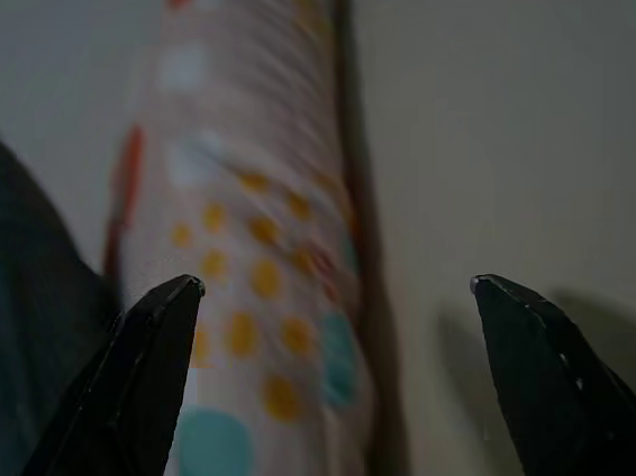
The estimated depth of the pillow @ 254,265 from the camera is 7.9 inches.
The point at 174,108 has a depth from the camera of 10.1 inches.
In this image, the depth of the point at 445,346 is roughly 9.2 inches.
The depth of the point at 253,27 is 11.4 inches.
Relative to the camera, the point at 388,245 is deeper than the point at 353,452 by 3.1 inches.
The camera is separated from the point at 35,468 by 2.4 inches.
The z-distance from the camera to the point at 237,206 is 8.4 inches.
